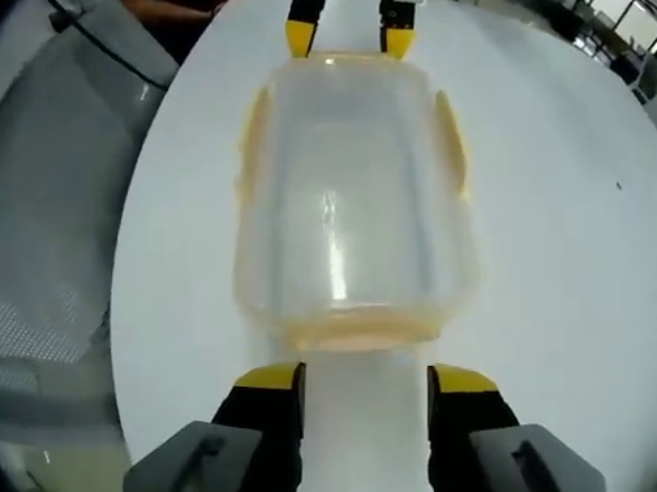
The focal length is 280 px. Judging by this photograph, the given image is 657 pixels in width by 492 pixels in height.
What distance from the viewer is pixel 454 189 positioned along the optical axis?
20.5 centimetres

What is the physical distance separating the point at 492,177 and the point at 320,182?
15.2 cm

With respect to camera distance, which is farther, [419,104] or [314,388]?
[419,104]

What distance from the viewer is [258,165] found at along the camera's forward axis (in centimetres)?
21.5

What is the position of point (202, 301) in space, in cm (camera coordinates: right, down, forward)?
(-9.0, 3.9, 18.0)

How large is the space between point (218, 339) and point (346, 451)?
0.113 meters

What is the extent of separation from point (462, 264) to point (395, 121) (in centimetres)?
14.2

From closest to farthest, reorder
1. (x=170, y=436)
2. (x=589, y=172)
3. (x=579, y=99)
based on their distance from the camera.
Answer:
(x=170, y=436) → (x=589, y=172) → (x=579, y=99)

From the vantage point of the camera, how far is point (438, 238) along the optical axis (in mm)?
192

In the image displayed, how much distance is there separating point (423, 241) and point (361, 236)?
4.5 centimetres

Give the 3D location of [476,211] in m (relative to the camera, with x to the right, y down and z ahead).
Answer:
(0.118, -0.028, 0.199)

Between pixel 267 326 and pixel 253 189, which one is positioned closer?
pixel 267 326

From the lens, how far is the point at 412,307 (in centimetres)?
17.5

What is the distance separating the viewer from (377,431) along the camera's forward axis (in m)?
0.149

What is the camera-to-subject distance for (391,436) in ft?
0.481

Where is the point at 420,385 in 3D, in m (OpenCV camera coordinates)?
(0.058, 0.093, 0.158)

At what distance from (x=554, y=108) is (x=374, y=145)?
0.299m

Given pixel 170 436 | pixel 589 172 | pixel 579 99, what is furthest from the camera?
pixel 579 99

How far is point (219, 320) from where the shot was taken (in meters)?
0.175

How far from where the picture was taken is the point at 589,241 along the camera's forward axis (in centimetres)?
18.8

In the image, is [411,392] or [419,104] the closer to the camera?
[411,392]

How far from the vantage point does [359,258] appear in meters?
0.188

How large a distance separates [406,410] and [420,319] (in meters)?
0.063
